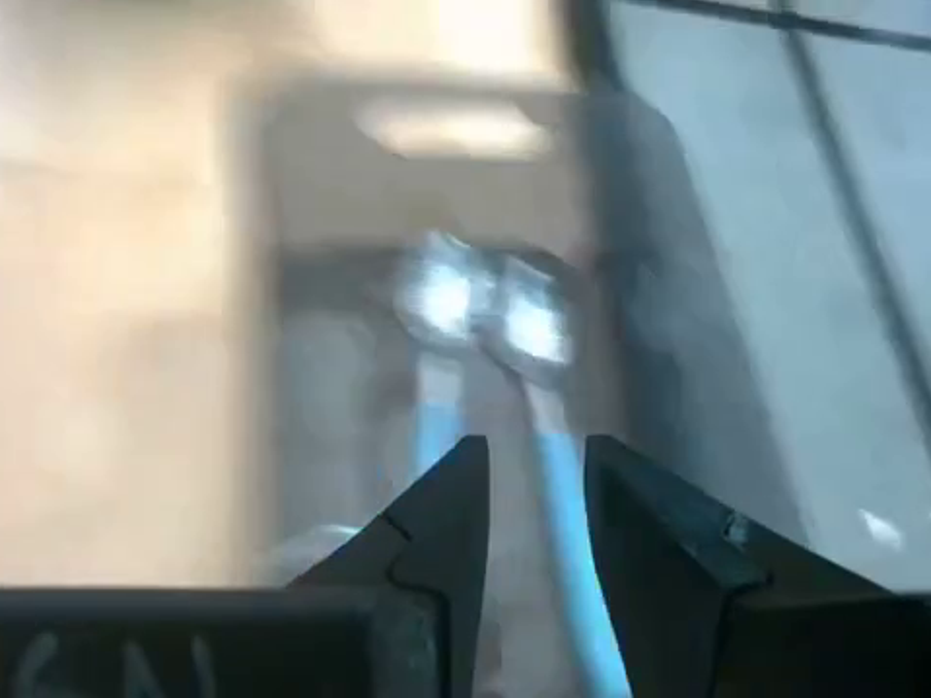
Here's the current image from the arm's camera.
(1) Quick check: fingertips to the blue handle @ (597, 650), along the approach axis, how far? Roughly is fine.
Solution: 7 centimetres.
(2) How big a vertical shift, in the tool frame, aims the gripper at the blue handle @ (597, 650)? Roughly is fine.
Solution: Down 11 centimetres.
(3) left/right distance from the fingertips to the blue handle @ (597, 650)
Roughly is fine.
Solution: Right 3 centimetres.
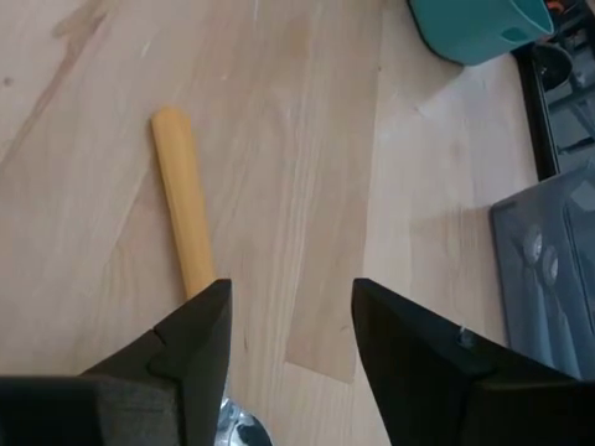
(4) Quick check: fingertips to the handle @ (174, 140), along the approach axis, how far? Roughly is fine.
Solution: 9 centimetres.
(5) How big a vertical shift, in the tool frame, aims the gripper at the handle @ (174, 140)? Roughly is fine.
Solution: Up 3 centimetres.
(6) left/right distance from the fingertips to the handle @ (174, 140)
Roughly is fine.
Solution: Left 5 centimetres.
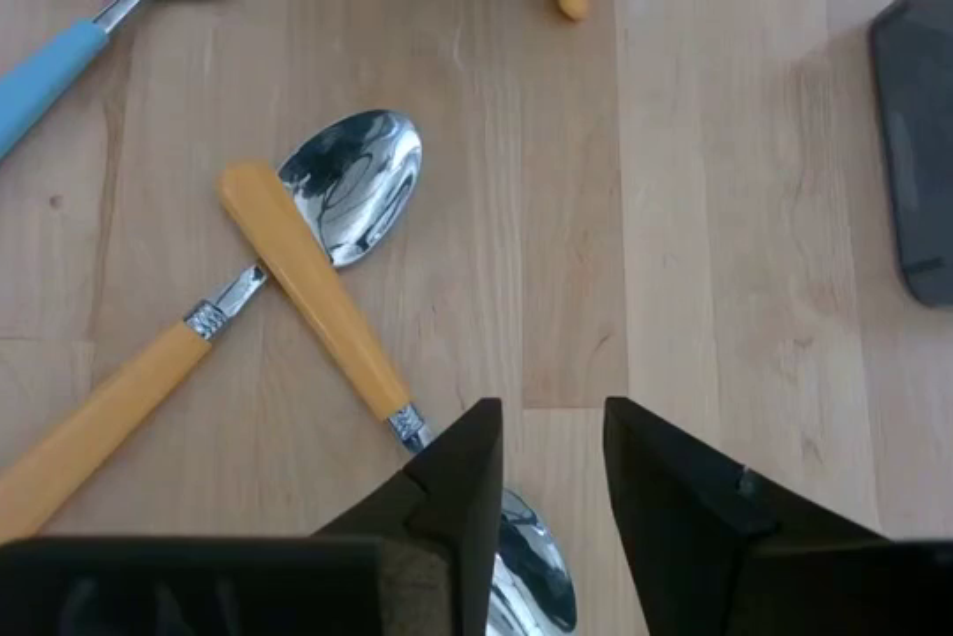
(7) Quick check: fingertips to the utensil @ (532, 585), along the approach axis, how far? Roughly is fine.
Solution: 5 centimetres.
(8) How big a vertical shift, in the tool frame, aims the gripper at the orange handle @ (253, 193)? Roughly is fine.
Solution: Up 3 centimetres.
(9) left/right distance from the fingertips to the orange handle @ (253, 193)
Roughly is fine.
Solution: Left 9 centimetres.
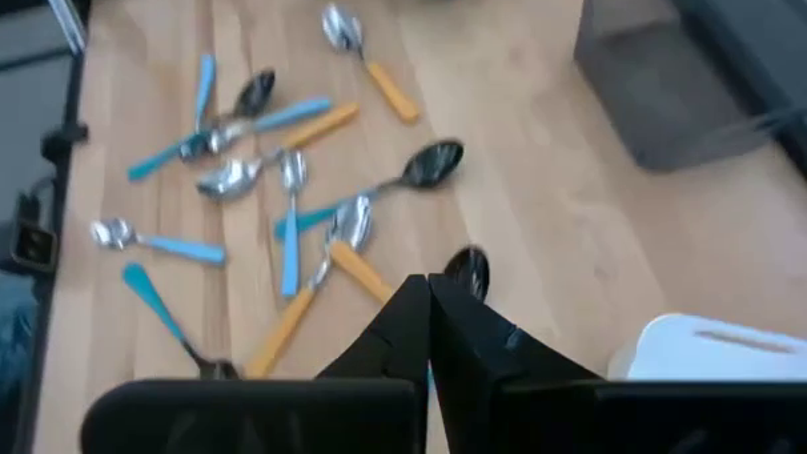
(10) Quick check: fingertips to the silver spoon @ (112, 233), along the approach axis, how far? Roughly is fine.
Solution: 31 centimetres.
(11) left/right distance from the fingertips to the blue spoon handle @ (136, 278)
Roughly is fine.
Solution: Left 26 centimetres.
